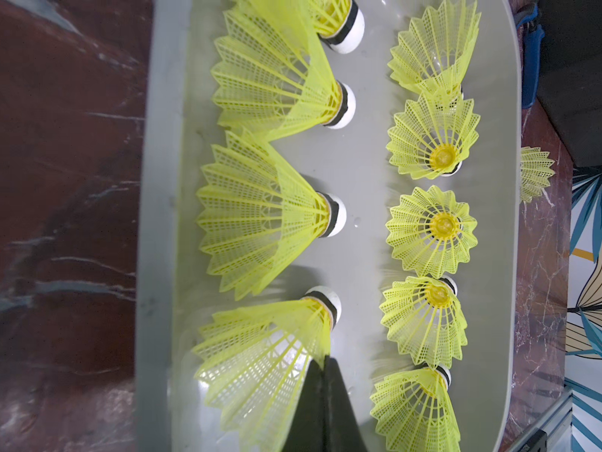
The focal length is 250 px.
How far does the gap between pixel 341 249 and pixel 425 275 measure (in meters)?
0.068

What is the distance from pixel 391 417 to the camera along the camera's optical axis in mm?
198

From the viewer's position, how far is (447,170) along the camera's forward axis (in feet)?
0.632

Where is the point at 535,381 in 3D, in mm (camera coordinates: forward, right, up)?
(407, 411, -254)

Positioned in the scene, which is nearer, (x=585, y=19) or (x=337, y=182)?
(x=337, y=182)

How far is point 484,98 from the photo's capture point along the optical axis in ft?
0.711

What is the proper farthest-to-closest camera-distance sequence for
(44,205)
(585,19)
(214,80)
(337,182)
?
(585,19) → (337,182) → (214,80) → (44,205)

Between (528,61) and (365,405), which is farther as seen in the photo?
(528,61)

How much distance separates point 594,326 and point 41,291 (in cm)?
86.7

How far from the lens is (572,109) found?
1.238ft

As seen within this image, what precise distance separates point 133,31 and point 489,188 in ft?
0.878

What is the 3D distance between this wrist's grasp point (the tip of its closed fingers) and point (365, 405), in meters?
0.135

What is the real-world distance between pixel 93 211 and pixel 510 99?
0.976 ft

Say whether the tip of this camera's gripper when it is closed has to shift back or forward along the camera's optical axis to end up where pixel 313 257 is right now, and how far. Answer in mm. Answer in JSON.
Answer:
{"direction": "forward", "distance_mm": 73}

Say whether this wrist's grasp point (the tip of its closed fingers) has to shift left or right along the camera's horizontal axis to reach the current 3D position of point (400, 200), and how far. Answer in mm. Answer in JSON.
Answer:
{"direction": "right", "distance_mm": 70}

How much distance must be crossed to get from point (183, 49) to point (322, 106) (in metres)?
0.067

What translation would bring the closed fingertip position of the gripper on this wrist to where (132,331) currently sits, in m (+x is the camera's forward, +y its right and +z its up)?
(0.029, -0.086, 0.005)

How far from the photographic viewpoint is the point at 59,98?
0.111 m

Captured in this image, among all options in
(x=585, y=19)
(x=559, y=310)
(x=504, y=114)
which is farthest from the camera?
(x=559, y=310)

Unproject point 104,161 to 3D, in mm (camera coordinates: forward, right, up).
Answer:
(118, -85, 26)

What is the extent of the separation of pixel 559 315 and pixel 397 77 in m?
0.606

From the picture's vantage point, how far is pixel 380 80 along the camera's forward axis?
0.194m

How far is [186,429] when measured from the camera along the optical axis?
12.9cm

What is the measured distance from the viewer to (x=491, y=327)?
0.207 meters

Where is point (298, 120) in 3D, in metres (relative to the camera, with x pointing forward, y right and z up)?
(0.119, -0.001, 0.046)

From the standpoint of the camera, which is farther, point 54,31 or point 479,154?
point 479,154

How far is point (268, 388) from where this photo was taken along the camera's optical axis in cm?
12.1
